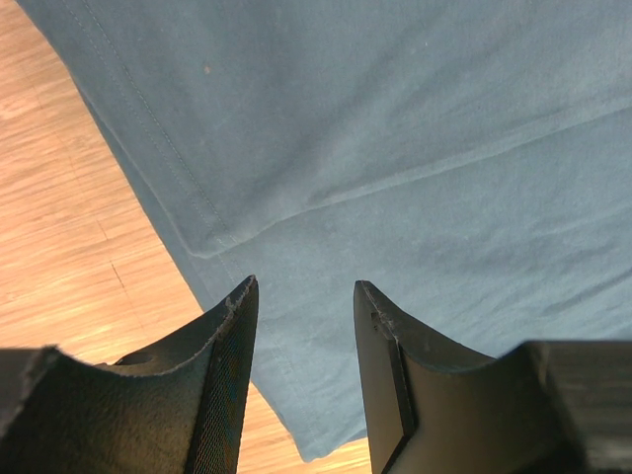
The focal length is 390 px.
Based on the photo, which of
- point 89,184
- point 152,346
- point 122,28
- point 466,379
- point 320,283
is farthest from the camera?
point 320,283

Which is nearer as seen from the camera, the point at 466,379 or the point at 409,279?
the point at 466,379

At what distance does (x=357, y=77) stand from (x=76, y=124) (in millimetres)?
130

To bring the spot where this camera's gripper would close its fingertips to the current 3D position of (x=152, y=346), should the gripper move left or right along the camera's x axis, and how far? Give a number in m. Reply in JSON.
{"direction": "left", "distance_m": 0.032}

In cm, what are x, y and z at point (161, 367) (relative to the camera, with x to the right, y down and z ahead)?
(-2.6, 2.2, 6.6)

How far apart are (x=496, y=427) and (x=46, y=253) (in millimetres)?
231

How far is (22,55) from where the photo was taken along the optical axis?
0.528ft

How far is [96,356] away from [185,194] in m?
0.130

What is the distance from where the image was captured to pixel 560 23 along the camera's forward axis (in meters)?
0.170

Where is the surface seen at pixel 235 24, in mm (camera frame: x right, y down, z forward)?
(-34, -90, 160)

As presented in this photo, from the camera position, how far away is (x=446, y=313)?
0.245 meters

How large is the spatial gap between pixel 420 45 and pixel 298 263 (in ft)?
0.405

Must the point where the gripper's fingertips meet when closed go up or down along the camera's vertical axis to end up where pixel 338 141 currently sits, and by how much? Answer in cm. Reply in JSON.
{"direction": "up", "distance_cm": 6.5}

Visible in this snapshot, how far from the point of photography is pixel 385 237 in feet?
0.705

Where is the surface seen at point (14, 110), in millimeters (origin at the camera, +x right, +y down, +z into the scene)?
(-135, -57, 170)

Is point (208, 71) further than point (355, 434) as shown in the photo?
No

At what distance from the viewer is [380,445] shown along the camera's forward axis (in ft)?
0.299

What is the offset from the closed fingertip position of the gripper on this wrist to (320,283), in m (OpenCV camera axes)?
(0.005, 0.008, 0.077)

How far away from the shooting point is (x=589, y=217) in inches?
8.65

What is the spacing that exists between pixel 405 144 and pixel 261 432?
0.752ft

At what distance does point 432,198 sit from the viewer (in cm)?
20.6

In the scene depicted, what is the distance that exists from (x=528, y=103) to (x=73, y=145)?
21.8 cm

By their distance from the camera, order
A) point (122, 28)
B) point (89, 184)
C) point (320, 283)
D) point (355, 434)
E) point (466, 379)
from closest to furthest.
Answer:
point (466, 379) < point (122, 28) < point (89, 184) < point (320, 283) < point (355, 434)

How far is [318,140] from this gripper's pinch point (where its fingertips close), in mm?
75

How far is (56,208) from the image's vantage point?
194 mm

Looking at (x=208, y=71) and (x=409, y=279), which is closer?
(x=208, y=71)

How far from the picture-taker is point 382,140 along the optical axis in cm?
18.9
